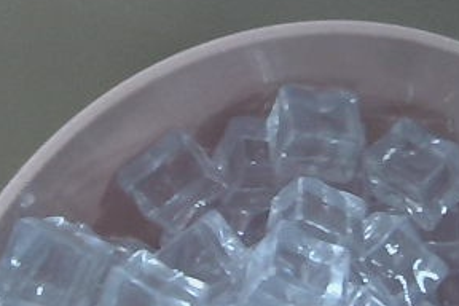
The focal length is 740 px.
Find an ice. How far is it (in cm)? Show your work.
Pixel: (314, 126)
Endpoints: (268, 132), (363, 135)
Apparent size = sqrt((363 - 268)**2 + (135 - 132)**2) = 95 px
True size ~ 2.9 cm
Distance = focal length * true size / apparent size = 740 * 2.9 / 95 = 22.6 cm
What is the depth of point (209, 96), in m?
0.21
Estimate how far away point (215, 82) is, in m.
0.20
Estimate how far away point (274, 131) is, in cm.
22.0
